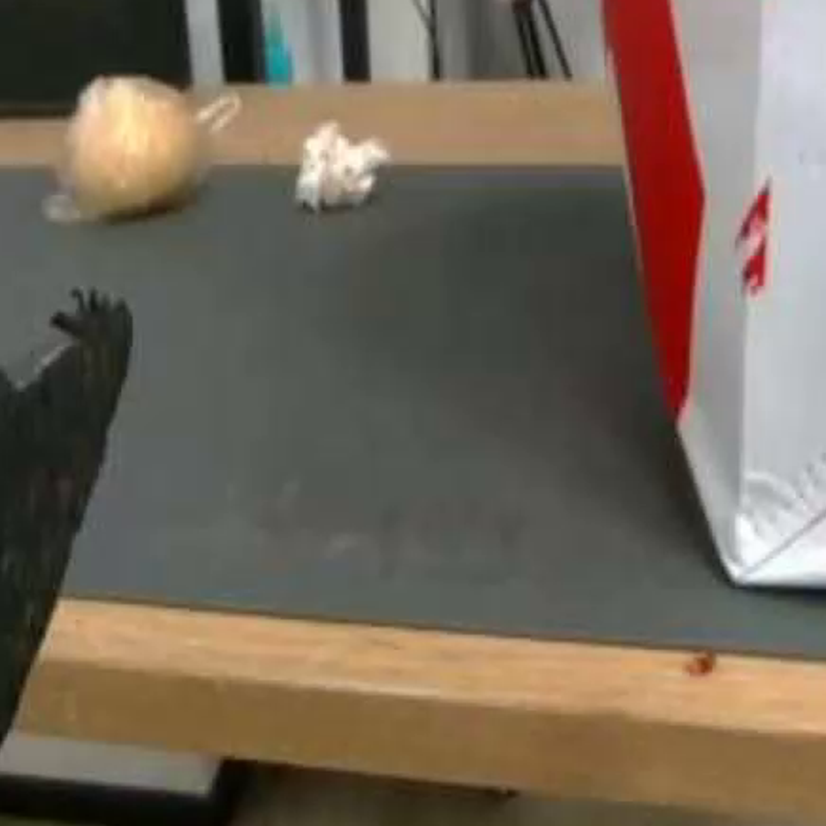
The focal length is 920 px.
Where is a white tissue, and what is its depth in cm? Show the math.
Location: (336, 177)
Edge pixels: (302, 158), (374, 186)
Apparent size = sqrt((374 - 302)^2 + (186 - 158)^2) = 77 px
Actual size ≈ 4.7 cm
Depth = focal length * actual size / apparent size = 920 * 4.7 / 77 = 56.2 cm
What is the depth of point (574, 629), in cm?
26.0
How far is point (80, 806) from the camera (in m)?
1.272
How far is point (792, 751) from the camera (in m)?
0.232
